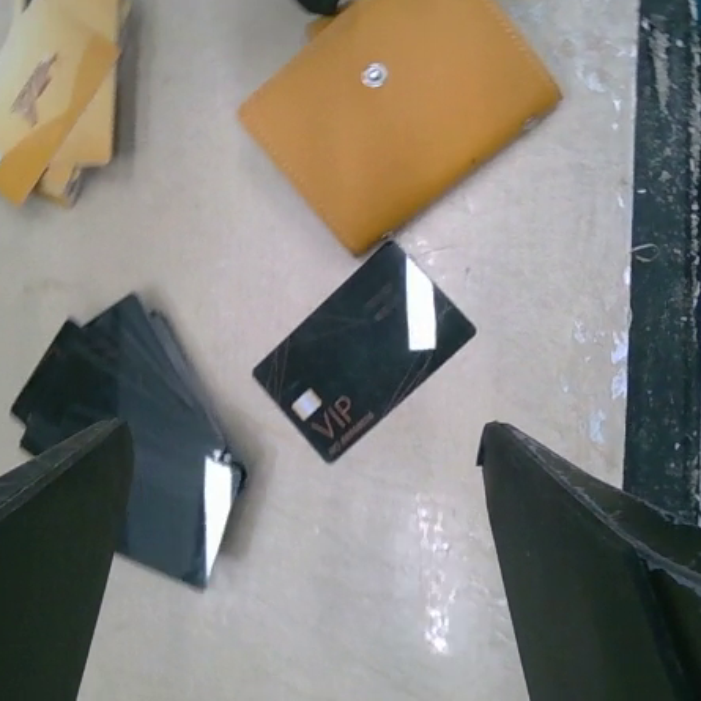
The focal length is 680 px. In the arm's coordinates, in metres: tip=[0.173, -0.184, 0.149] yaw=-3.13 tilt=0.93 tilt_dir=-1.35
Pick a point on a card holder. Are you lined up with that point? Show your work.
Card holder: at (415, 85)
Where the gripper would land, going straight down: (404, 406)
Offset right in the picture ≈ 0.008 m
Offset up in the picture ≈ 0.125 m
Picture right, in the arm's axes = (cos(yaw), sin(yaw)) = (cos(-3.13), sin(-3.13)) = (-1.000, -0.012)
Picture up, in the arm's axes = (-sin(yaw), cos(yaw)) = (0.012, -1.000)
Move = offset right · picture right + offset up · picture up = 0.008 · (-1.000, -0.012) + 0.125 · (0.012, -1.000) = (-0.007, -0.125) m
Target = tip + move = (0.173, -0.184) + (-0.007, -0.125) = (0.166, -0.309) m
Length of the move = √((-0.007)² + (-0.125)²) = 0.125 m
Lined up (within 0.02 m)? 0.125 ≥ 0.02, so no
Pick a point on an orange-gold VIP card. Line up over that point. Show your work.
Orange-gold VIP card: at (52, 66)
Where the gripper would land, going straight down: (404, 406)
Offset right in the picture ≈ -0.155 m
Offset up in the picture ≈ 0.150 m
Picture right, in the arm's axes = (cos(yaw), sin(yaw)) = (cos(-3.13), sin(-3.13)) = (-1.000, -0.012)
Picture up, in the arm's axes = (-sin(yaw), cos(yaw)) = (0.012, -1.000)
Move = offset right · picture right + offset up · picture up = -0.155 · (-1.000, -0.012) + 0.150 · (0.012, -1.000) = (0.157, -0.148) m
Target = tip + move = (0.173, -0.184) + (0.157, -0.148) = (0.330, -0.332) m
Length of the move = √(0.157² + (-0.148)²) = 0.216 m
Lined up already (within 0.02 m)? 0.216 ≥ 0.02, so no
